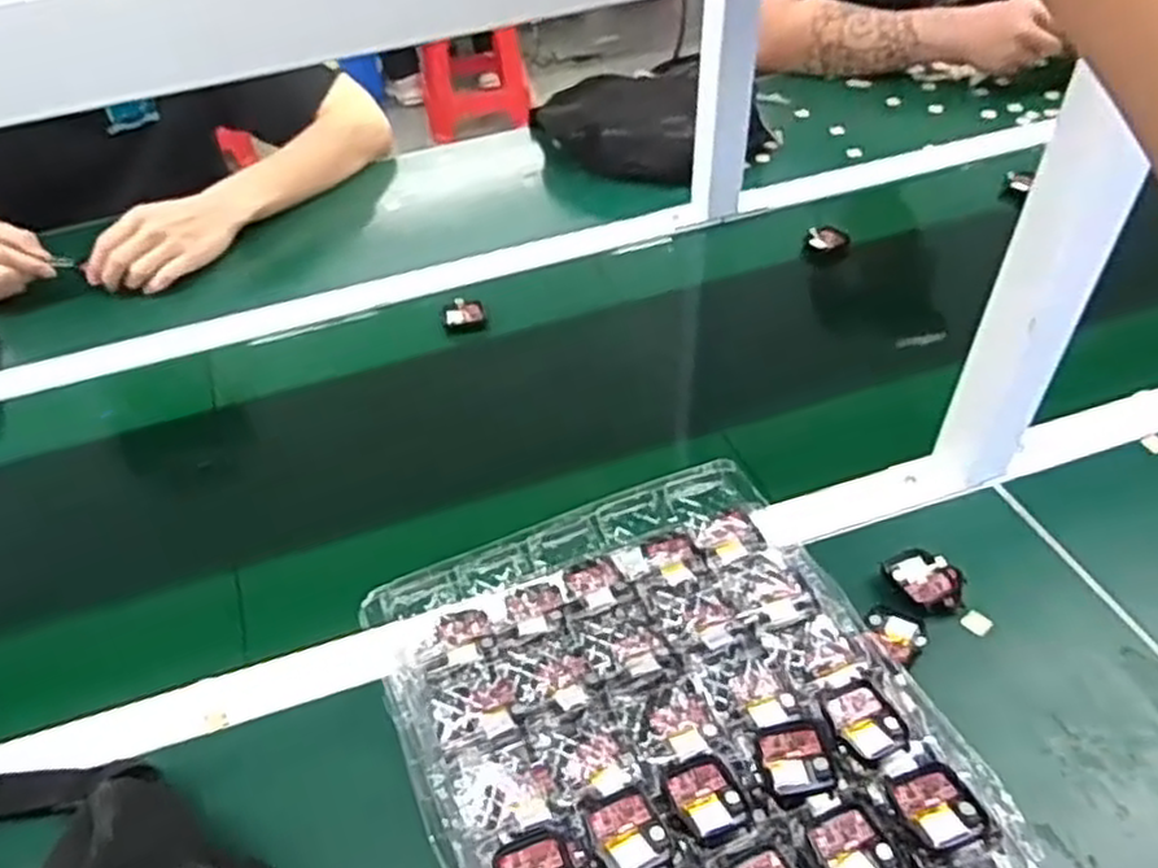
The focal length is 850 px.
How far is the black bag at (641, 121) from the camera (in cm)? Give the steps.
Opposite edges: (548, 147), (757, 104)
Actual size: about 25.8 cm
Size in pixels = sqrt((757 - 548)^2 + (147 - 104)^2) = 213 px
Distance from the camera = focal length * actual size / size in pixels = 850 * 25.8 / 213 = 103.0 cm
